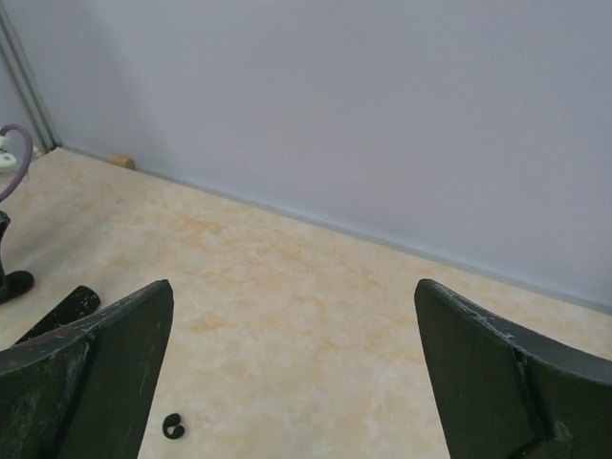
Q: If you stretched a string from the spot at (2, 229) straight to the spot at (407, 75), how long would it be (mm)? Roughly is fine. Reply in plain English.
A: The distance separating the spot at (2, 229) and the spot at (407, 75) is roughly 532 mm.
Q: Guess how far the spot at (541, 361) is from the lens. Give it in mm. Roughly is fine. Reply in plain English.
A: The camera depth at the spot at (541, 361) is 76 mm.
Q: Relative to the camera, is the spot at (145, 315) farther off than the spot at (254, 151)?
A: no
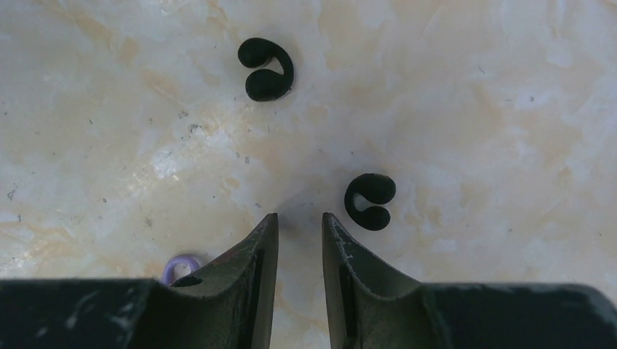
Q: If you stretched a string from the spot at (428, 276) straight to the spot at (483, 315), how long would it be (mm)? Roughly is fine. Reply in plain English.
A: The distance separating the spot at (428, 276) and the spot at (483, 315) is roughly 144 mm.
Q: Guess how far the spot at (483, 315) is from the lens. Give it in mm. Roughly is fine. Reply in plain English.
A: The camera depth at the spot at (483, 315) is 31 mm.
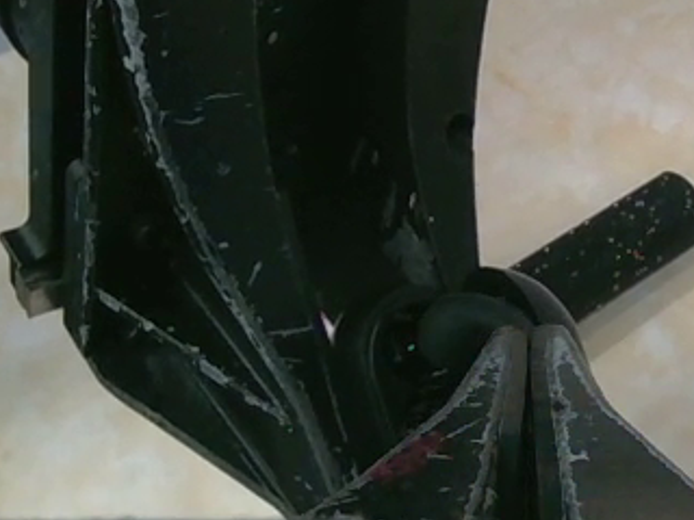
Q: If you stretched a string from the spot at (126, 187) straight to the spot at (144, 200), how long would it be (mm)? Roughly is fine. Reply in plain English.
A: The distance separating the spot at (126, 187) and the spot at (144, 200) is roughly 5 mm.
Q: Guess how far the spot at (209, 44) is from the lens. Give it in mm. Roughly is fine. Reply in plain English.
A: The camera depth at the spot at (209, 44) is 153 mm.
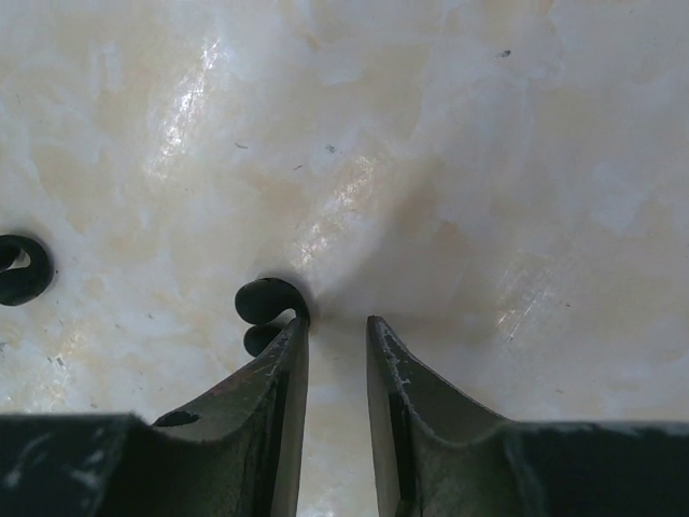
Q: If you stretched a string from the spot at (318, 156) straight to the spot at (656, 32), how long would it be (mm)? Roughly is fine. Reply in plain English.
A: The distance separating the spot at (318, 156) and the spot at (656, 32) is roughly 95 mm.
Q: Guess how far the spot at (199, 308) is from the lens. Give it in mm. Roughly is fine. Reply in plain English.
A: The camera depth at the spot at (199, 308) is 166 mm.
